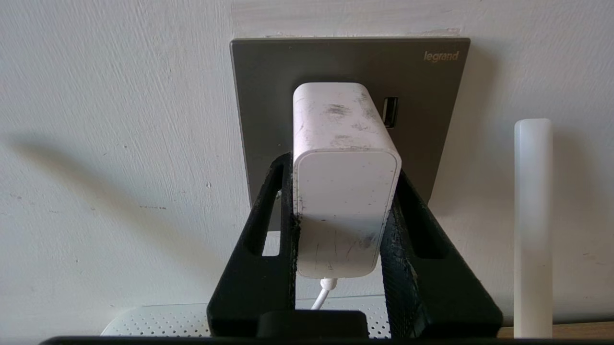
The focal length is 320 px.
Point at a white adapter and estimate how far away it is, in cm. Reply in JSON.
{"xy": [346, 171], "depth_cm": 9.1}
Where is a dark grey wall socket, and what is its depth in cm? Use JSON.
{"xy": [408, 68], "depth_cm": 11.9}
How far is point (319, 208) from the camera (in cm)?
9.9
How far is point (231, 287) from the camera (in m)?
0.07
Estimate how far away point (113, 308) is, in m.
0.20
